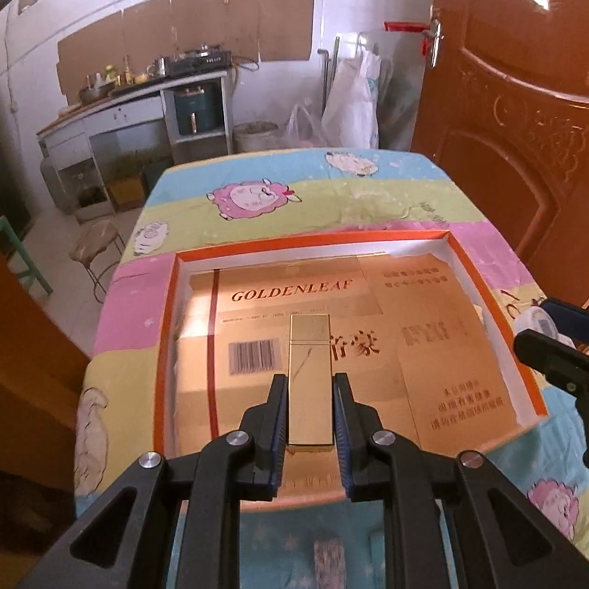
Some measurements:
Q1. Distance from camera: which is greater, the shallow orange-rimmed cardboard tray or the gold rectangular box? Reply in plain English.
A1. The shallow orange-rimmed cardboard tray is more distant.

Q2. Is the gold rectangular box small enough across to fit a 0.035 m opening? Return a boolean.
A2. true

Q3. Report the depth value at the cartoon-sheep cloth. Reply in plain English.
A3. I'd estimate 0.401 m.

